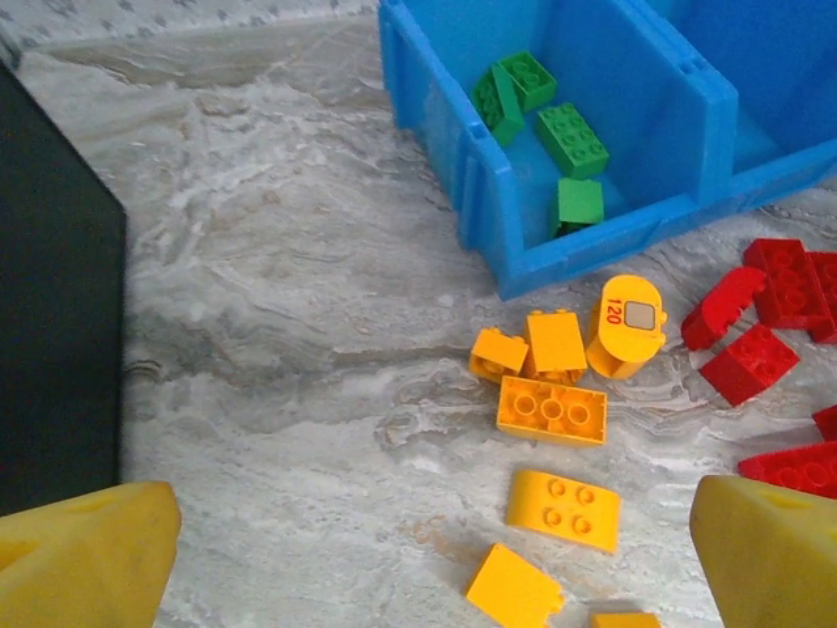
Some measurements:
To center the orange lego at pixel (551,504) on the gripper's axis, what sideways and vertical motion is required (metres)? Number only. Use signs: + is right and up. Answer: [0.068, -0.148]
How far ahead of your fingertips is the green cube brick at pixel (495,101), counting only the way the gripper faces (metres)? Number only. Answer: 0.386
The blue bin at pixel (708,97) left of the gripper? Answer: no
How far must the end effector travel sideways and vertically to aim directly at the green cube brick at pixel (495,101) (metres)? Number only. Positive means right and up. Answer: [0.052, 0.049]
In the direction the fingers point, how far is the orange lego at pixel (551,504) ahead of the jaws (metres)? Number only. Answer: 0.145
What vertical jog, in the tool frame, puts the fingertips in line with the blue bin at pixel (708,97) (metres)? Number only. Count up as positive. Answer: 0.058
